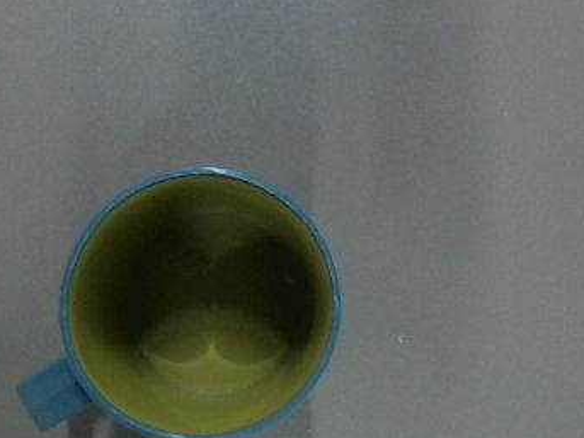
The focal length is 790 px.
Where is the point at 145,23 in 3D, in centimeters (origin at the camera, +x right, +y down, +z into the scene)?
(-6.2, -8.3, 33.7)

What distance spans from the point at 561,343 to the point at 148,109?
0.641 ft

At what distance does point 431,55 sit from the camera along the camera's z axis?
0.341 metres

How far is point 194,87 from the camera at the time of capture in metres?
0.335

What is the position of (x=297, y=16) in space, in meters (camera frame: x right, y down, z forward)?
(0.001, -0.084, 0.340)

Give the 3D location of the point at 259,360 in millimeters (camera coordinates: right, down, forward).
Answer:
(-13, 59, 325)

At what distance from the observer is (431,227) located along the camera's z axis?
13.19 inches

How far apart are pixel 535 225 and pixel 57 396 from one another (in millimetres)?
205

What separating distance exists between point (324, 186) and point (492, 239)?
0.236ft

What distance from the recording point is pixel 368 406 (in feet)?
1.072

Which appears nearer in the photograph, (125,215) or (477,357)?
(125,215)

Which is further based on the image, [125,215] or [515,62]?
[515,62]

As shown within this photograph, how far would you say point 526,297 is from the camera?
0.334m

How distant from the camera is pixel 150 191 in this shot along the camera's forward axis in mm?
248

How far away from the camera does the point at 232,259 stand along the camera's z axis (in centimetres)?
32.8

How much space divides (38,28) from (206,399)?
0.173m

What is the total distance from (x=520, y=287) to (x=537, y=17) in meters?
0.110

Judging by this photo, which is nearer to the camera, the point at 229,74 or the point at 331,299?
the point at 331,299

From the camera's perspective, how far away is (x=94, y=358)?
25.2 cm

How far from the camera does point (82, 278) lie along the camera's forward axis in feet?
0.807

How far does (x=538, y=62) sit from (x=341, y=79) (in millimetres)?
80
